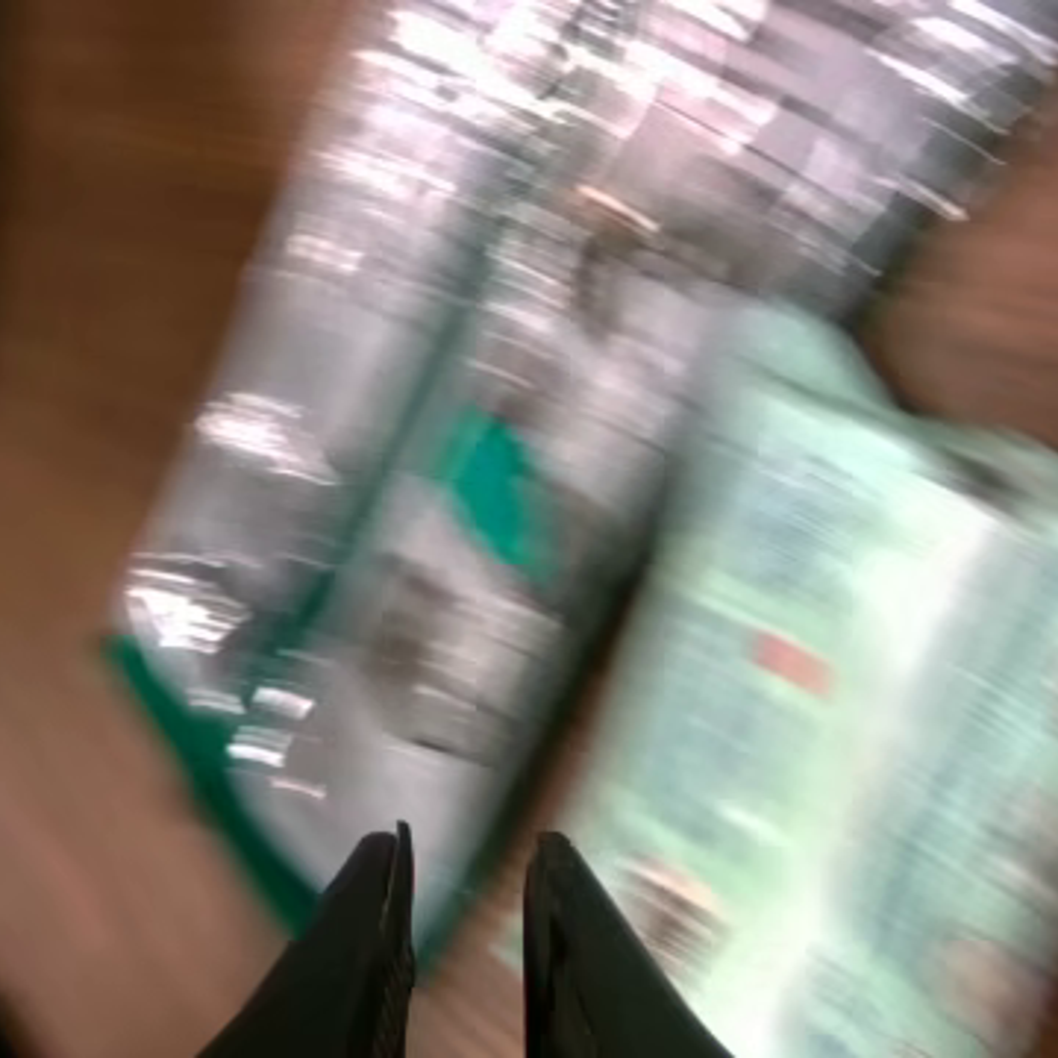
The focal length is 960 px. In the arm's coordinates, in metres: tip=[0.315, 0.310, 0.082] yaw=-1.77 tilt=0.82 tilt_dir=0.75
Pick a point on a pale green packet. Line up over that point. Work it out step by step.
Pale green packet: at (983, 645)
Spot straight below the gripper: (786, 750)
Offset right in the picture ≈ 0.030 m
Offset up in the picture ≈ 0.019 m
Picture right, in the arm's axes = (cos(yaw), sin(yaw)) = (cos(-1.77), sin(-1.77)) = (-0.198, -0.980)
Picture up, in the arm's axes = (-sin(yaw), cos(yaw)) = (0.980, -0.198)
Move = offset right * picture right + offset up * picture up = 0.030 * (-0.198, -0.980) + 0.019 * (0.980, -0.198) = (0.013, -0.033) m
Goal = tip + move = (0.315, 0.310) + (0.013, -0.033) = (0.328, 0.277) m
Distance to move = sqrt(0.013^2 + (-0.033)^2) = 0.035 m
Already lined up (within 0.02 m)? 0.035 >= 0.02, so no
